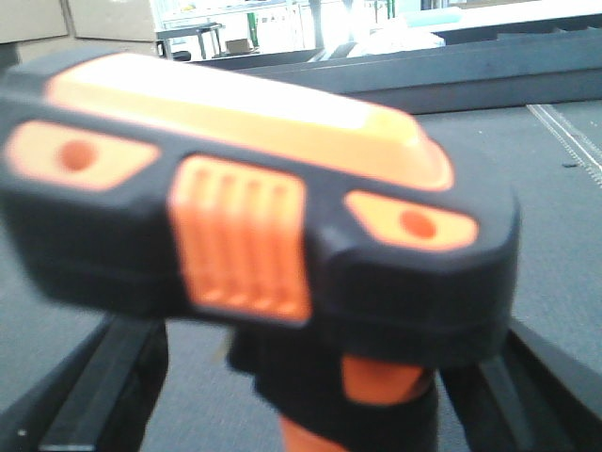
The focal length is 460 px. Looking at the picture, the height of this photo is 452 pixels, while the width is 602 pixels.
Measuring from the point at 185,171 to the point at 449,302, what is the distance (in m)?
0.050

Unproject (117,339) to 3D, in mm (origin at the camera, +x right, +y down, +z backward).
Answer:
(-36, 25, -92)

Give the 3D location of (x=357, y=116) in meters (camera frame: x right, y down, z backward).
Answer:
(0.011, -0.018, -0.089)

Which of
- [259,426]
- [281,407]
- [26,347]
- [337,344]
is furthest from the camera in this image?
[26,347]

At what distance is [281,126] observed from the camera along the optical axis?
8.6 centimetres

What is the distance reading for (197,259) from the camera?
0.265ft

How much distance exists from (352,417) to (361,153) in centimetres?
6.7

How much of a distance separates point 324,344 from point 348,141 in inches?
1.43

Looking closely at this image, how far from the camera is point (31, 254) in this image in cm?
7.7

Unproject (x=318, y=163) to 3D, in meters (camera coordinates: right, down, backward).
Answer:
(0.003, -0.009, -0.083)

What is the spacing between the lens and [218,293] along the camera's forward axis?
0.083 m

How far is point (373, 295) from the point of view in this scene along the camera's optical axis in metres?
0.081

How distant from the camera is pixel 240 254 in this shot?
0.261 feet

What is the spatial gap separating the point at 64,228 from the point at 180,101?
3.0 cm

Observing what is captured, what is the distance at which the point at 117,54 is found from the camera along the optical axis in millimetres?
87

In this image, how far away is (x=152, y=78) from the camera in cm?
9.2

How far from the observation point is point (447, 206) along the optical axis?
0.265ft

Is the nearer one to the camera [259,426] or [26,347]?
[259,426]

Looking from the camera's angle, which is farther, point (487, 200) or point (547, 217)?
point (547, 217)

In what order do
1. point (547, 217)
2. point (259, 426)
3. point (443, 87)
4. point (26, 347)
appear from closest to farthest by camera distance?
1. point (259, 426)
2. point (26, 347)
3. point (547, 217)
4. point (443, 87)

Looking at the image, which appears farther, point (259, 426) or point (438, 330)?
point (259, 426)

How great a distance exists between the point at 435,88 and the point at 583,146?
22.2 centimetres

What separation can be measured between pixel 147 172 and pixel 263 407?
0.685ft
